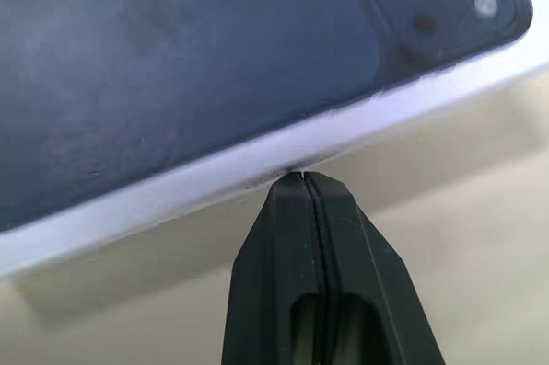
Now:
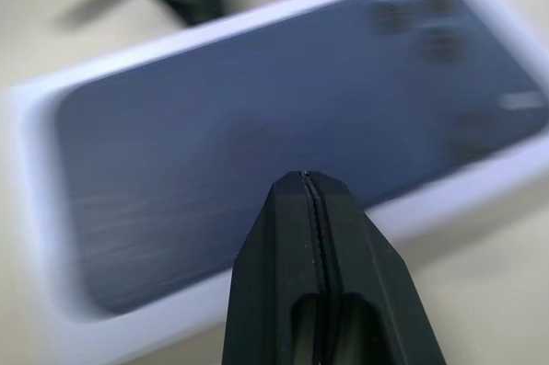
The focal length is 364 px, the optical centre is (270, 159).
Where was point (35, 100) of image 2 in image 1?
out of view
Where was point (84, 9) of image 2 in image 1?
out of view
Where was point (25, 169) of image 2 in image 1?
out of view
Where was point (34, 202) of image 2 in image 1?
out of view
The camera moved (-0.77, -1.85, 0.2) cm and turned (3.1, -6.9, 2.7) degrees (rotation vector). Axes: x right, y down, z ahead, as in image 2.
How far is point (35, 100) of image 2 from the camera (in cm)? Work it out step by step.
Same point in image 1: out of view, so can't triangulate
Depth by eye: about 11.5 cm
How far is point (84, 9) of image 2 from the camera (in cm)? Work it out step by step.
Same point in image 1: out of view, so can't triangulate
Depth by eye: about 17.6 cm
